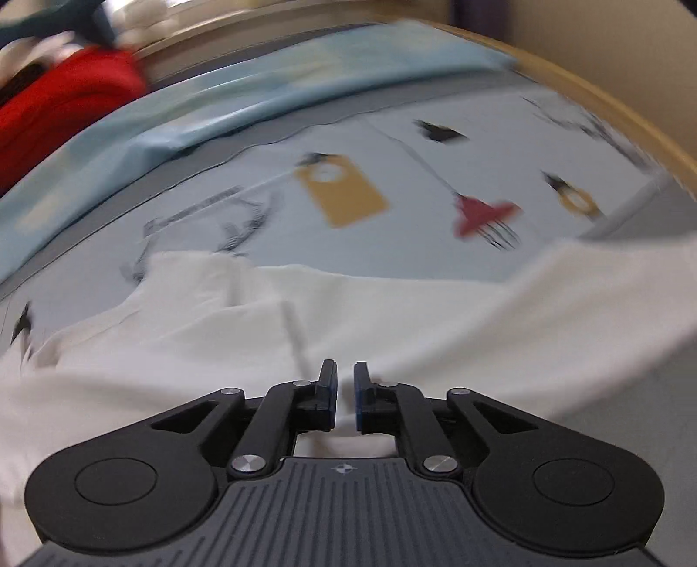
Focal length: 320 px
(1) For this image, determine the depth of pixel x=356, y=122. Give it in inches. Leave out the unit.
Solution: 16
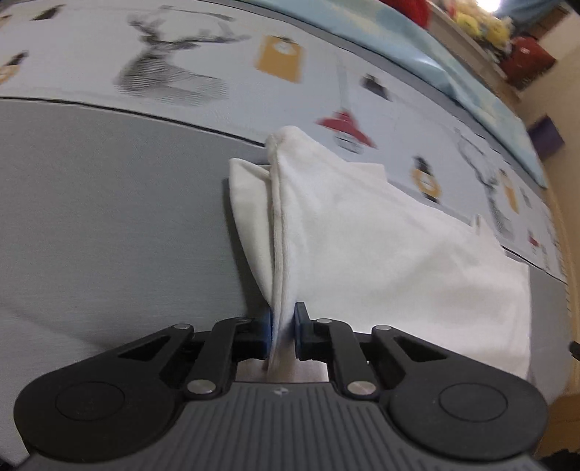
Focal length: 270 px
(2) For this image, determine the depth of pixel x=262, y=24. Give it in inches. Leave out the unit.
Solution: 14
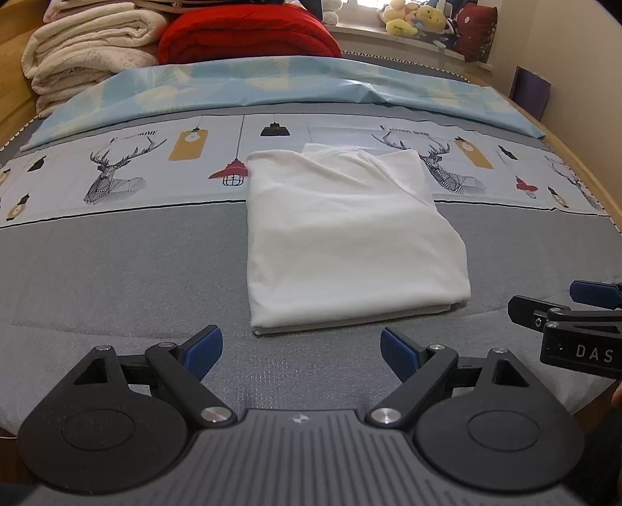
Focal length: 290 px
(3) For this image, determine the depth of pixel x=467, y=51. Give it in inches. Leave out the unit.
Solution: 42
